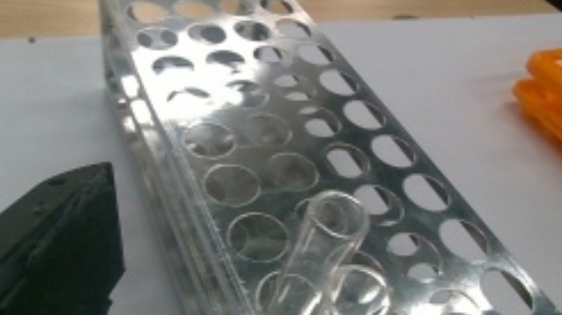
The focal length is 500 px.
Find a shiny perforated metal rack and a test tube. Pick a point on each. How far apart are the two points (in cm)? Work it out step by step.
Shiny perforated metal rack: pixel (259, 126), depth ~ 19.6 cm
Test tube: pixel (332, 229), depth ~ 16.8 cm
Gap across the image ~ 4.6 cm
Depth gap = 19.6 - 16.8 = 2.8 cm
Distance = sqrt(gap across the image**2 + depth gap**2) = sqrt(4.6**2 + 2.8**2) = 5.4 cm
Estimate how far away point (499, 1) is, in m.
0.598
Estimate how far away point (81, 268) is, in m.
0.076
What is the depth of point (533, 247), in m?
0.287
